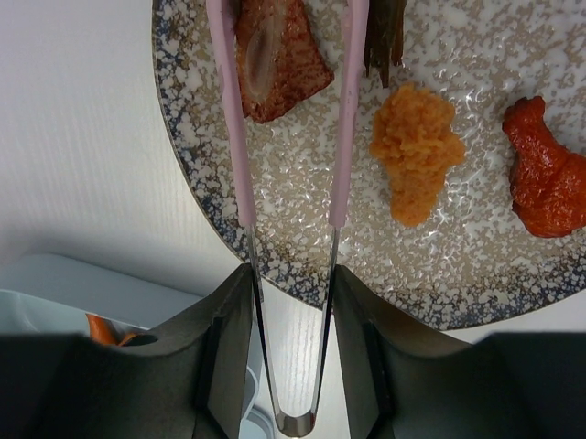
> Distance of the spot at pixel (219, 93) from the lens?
6.7 inches.
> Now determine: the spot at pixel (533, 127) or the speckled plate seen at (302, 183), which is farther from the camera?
The speckled plate seen at (302, 183).
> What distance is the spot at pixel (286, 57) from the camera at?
6.1 inches.
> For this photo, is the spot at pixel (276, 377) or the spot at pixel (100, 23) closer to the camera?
The spot at pixel (100, 23).
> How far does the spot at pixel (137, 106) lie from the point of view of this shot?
7.2 inches.
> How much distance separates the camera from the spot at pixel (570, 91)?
6.4 inches.
